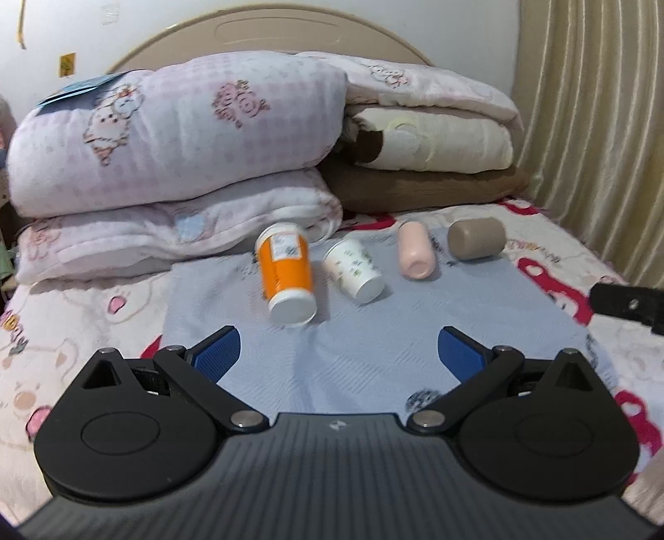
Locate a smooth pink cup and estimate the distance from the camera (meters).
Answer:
(415, 249), 0.491 meters

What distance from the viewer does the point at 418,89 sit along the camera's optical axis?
62.5 centimetres

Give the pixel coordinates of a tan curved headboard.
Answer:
[274,29]

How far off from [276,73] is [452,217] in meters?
0.535

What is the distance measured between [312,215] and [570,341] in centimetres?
49.8

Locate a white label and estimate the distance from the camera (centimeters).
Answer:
(285, 247), 42.8 centimeters

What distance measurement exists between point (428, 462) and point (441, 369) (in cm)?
34.7

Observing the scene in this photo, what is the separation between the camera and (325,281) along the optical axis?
1.601 ft

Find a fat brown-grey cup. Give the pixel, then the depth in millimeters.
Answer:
(477, 238), 526 millimeters

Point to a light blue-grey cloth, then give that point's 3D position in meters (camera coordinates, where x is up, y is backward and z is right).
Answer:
[333,366], at (-0.131, -0.358, -0.001)

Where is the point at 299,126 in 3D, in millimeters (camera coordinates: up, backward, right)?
(209, -462, -56)

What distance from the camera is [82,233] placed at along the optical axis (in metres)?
0.385

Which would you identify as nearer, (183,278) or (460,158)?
(183,278)

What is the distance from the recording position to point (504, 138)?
2.396ft

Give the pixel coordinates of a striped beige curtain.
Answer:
[594,104]

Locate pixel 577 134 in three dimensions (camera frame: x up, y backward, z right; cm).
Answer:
(49.9, -88.5, 98.3)

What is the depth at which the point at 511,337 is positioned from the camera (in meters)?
0.398

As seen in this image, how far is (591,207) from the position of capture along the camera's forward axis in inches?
34.16

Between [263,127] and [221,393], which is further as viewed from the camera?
[263,127]

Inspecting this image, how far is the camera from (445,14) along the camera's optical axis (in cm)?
90.5

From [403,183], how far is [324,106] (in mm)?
309

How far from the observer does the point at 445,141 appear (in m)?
0.673

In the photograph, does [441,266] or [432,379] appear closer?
[432,379]
